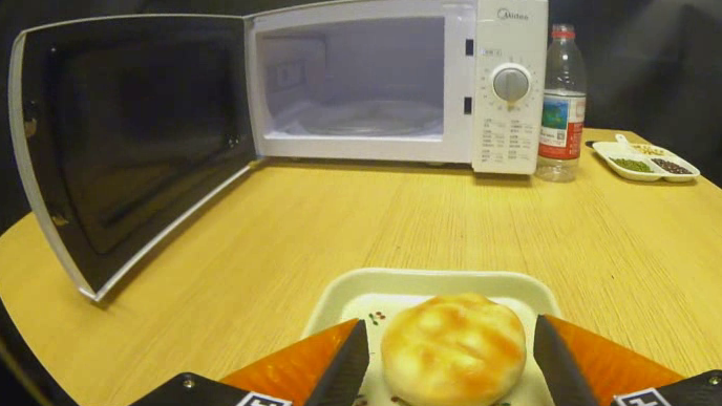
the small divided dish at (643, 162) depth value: 38.3 cm
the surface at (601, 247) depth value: 25.1 cm
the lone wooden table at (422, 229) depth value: 32.0 cm
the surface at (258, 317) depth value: 23.1 cm
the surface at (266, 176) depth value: 47.6 cm
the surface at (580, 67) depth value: 31.6 cm
